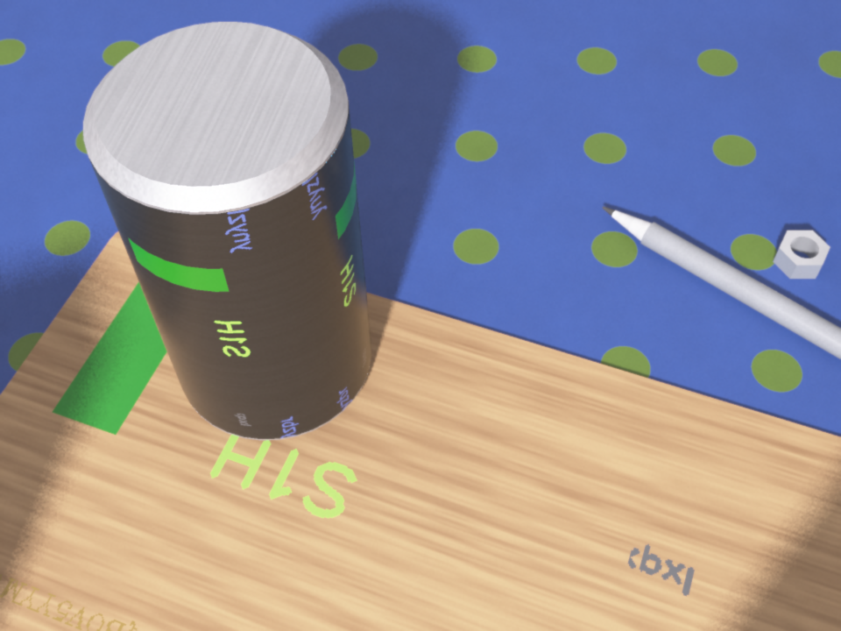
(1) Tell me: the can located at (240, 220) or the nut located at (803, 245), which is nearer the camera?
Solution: The can.
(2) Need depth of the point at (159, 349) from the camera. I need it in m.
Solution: 0.354 m.
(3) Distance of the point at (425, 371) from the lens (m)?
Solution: 0.347 m.
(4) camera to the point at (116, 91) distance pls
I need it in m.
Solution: 0.252 m.
